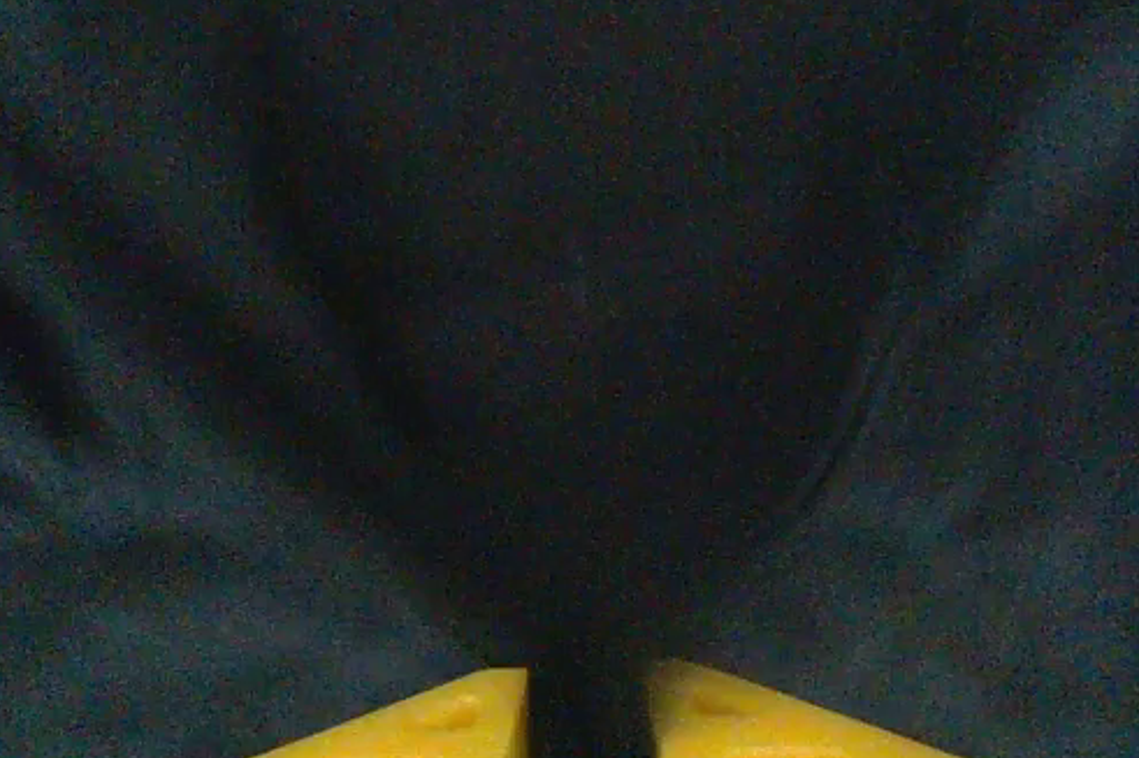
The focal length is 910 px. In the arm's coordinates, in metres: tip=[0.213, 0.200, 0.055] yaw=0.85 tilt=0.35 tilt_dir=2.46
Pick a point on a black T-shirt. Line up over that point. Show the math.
Black T-shirt: at (574, 228)
Spot straight below the gripper: (587, 604)
Gap right in the picture ~ -0.001 m
Gap up in the picture ~ 0.051 m
Picture right, in the arm's axes = (cos(yaw), sin(yaw)) = (cos(0.85), sin(0.85)) = (0.660, 0.751)
Picture up, in the arm's axes = (-sin(yaw), cos(yaw)) = (-0.751, 0.660)
Move = gap right * picture right + gap up * picture up = -0.001 * (0.660, 0.751) + 0.051 * (-0.751, 0.660) = (-0.039, 0.033) m
Target = tip + move = (0.213, 0.200) + (-0.039, 0.033) = (0.174, 0.233) m
Distance to move = sqrt((-0.039)**2 + 0.033**2) = 0.051 m
Already lined up (within 0.02 m)? 0.051 >= 0.02, so no
